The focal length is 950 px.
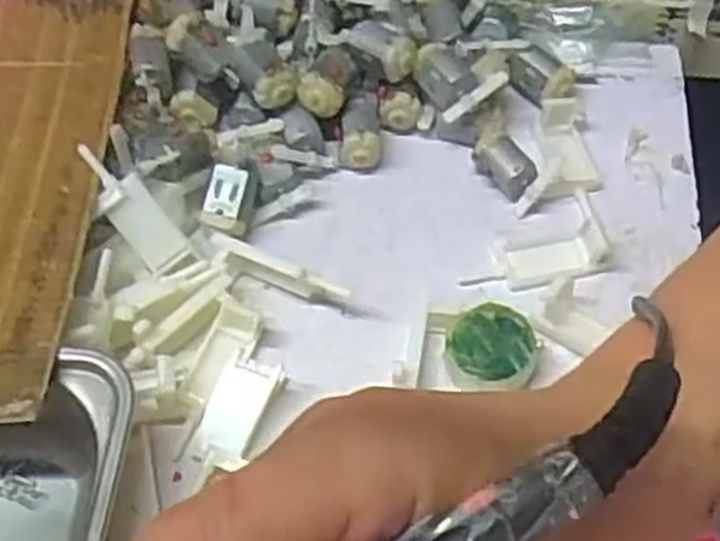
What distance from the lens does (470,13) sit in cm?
44.2

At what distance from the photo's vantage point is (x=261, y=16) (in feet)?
1.37

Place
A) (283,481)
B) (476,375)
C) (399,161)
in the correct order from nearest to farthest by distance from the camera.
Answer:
(283,481) → (476,375) → (399,161)

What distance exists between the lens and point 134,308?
0.34 meters

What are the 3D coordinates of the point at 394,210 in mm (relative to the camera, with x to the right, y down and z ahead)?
(15, -25, 396)

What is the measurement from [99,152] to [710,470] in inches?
10.17

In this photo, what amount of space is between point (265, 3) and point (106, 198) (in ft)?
0.39

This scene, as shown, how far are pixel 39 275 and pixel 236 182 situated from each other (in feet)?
0.28

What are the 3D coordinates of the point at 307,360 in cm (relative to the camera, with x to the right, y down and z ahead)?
(-2.0, 3.4, 35.7)

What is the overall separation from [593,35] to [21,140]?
0.842ft

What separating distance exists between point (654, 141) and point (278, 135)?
0.535 ft

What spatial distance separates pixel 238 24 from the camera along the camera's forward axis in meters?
0.41

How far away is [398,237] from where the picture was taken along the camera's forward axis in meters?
0.39

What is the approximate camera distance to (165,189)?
1.230 feet

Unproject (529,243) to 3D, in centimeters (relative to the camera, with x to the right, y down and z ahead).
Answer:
(6.8, -1.1, 38.1)

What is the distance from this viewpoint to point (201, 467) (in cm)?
32.6

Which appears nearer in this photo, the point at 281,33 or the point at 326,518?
the point at 326,518

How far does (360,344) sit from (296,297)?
3.1 cm

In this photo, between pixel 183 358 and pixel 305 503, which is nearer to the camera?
pixel 305 503

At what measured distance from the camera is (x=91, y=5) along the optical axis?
422mm

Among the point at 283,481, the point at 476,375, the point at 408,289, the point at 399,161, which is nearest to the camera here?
the point at 283,481

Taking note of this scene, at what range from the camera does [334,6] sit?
416 mm
